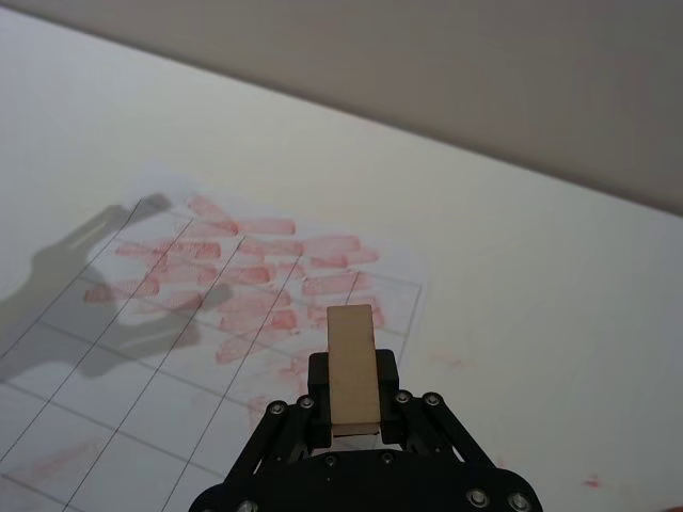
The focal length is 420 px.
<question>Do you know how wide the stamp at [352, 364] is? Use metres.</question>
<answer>0.018 metres</answer>
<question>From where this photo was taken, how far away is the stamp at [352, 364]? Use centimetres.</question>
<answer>15.5 centimetres</answer>
